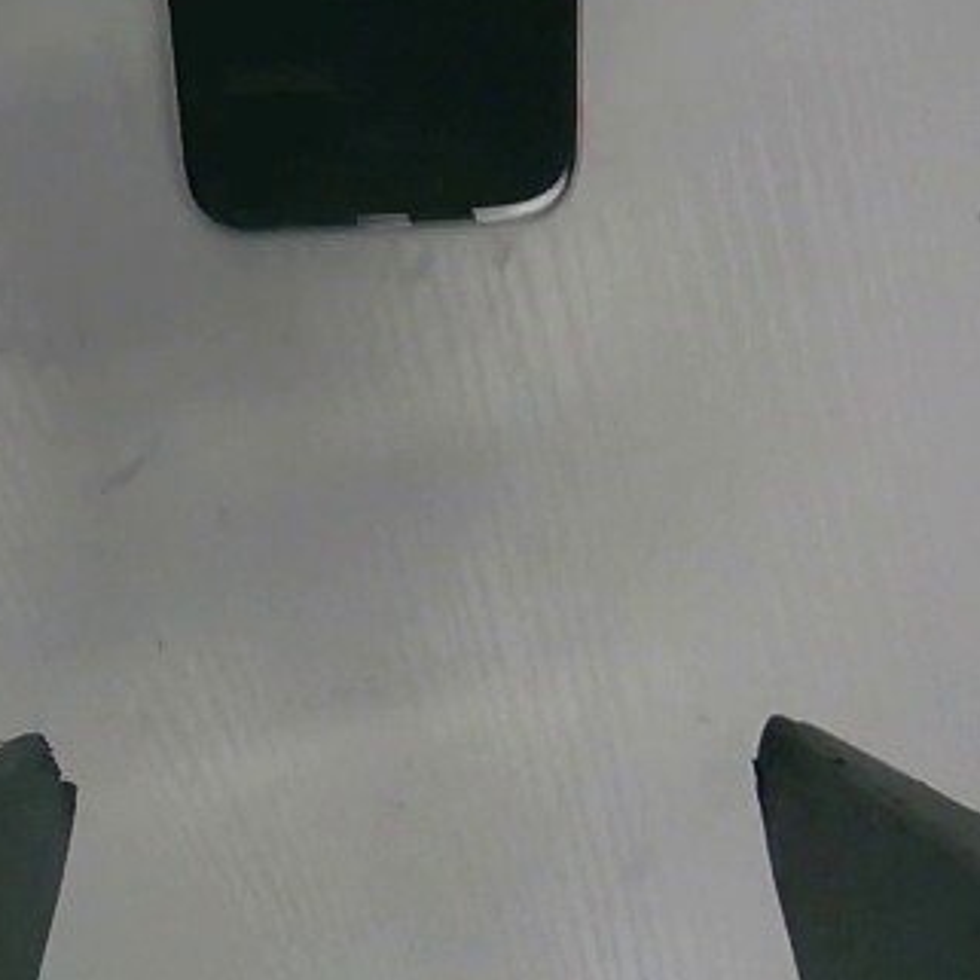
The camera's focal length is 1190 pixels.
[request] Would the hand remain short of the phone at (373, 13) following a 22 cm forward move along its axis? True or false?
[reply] false
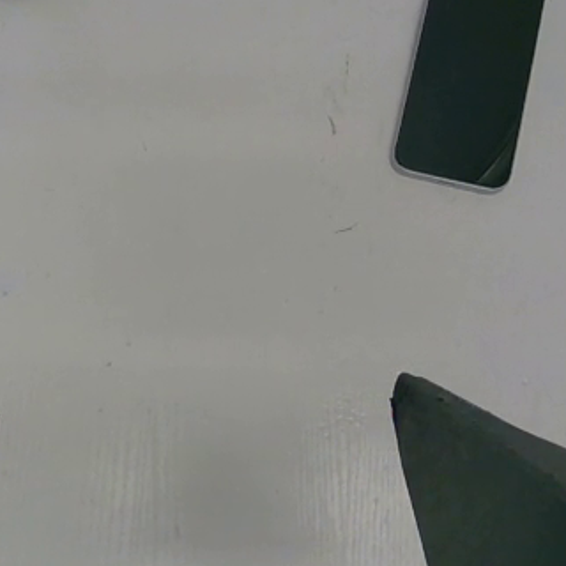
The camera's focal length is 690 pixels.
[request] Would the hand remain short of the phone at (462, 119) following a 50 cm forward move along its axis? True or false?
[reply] false
